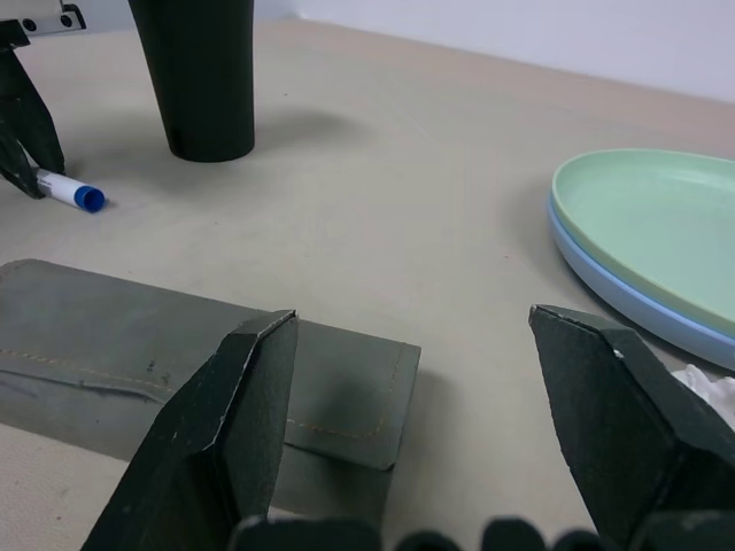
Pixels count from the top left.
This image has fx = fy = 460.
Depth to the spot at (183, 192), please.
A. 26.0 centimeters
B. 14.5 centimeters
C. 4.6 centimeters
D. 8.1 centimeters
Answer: A
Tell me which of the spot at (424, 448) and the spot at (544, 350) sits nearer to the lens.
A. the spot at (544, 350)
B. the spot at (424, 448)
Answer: A
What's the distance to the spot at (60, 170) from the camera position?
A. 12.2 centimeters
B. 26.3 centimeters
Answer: B
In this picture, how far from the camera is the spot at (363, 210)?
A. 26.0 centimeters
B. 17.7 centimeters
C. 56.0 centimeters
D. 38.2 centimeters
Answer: A
